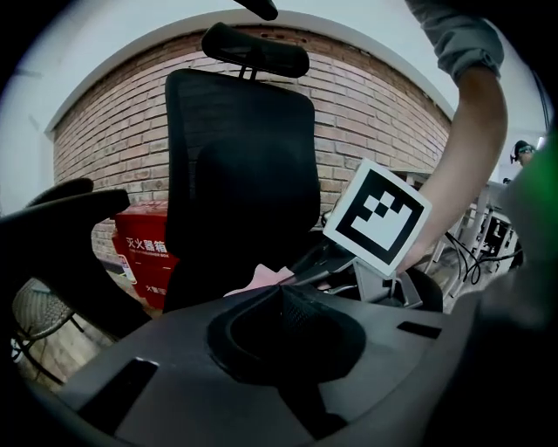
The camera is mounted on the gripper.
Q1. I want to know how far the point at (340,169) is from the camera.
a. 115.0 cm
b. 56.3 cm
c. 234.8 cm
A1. b

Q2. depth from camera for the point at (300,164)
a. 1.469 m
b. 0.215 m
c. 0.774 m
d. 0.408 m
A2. d

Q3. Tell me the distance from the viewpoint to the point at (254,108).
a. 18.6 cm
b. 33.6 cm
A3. b

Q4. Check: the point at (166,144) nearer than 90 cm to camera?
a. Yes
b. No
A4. a

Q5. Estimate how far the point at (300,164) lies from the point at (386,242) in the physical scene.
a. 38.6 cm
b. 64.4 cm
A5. a

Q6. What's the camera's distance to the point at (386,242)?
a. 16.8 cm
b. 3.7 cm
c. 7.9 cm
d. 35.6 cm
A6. c

